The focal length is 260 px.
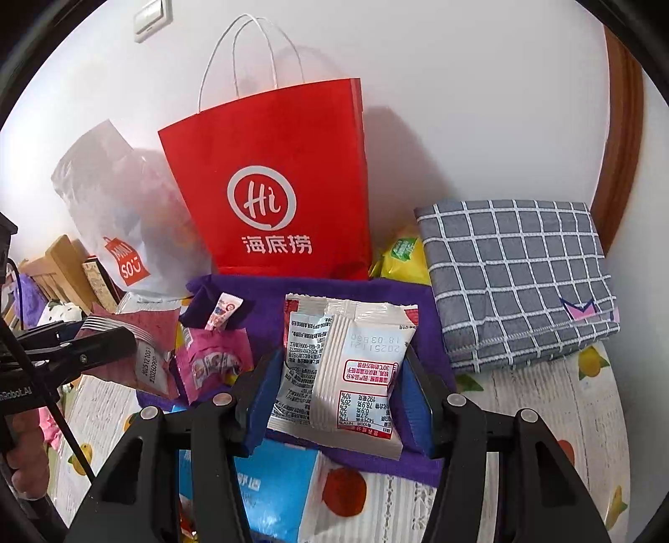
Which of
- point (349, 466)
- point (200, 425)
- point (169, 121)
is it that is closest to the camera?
point (200, 425)

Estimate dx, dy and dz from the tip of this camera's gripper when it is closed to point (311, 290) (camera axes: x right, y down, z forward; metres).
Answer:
(-0.039, -0.028, 0.213)

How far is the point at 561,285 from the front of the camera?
0.889ft

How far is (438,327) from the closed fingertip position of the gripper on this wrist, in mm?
176

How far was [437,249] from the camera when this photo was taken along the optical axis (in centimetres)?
30.8

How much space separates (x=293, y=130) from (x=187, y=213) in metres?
0.239

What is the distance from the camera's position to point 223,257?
0.345 metres

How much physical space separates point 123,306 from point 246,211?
15.11 inches

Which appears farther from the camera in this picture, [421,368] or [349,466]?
[349,466]

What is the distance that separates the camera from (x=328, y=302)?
12.4 centimetres

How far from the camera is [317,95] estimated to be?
0.183m

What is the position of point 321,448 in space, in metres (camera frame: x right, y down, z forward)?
(-0.016, 0.142, 0.190)

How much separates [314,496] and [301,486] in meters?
0.025

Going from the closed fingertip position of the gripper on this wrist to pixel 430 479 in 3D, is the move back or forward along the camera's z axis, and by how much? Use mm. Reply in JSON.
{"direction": "forward", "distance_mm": 43}

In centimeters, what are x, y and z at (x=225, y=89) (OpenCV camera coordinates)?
(-17.1, -29.1, 27.4)

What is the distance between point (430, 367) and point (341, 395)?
16.7cm

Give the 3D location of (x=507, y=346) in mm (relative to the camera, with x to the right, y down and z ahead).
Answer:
(186, 69, 237)

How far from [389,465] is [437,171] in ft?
1.251

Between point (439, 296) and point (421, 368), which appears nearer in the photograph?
point (421, 368)

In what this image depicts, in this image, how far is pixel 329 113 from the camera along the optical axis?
0.195 meters

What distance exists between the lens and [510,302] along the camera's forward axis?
0.271 metres

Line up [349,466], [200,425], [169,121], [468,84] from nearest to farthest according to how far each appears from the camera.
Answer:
[200,425] < [349,466] < [468,84] < [169,121]

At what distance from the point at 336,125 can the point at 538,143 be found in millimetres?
334

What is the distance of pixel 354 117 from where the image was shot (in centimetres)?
19.7

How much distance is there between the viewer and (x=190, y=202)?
0.276 meters

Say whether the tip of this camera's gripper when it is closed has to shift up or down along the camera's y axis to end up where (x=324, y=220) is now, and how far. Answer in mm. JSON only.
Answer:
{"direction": "up", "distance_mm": 107}

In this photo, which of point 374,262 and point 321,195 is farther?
point 374,262
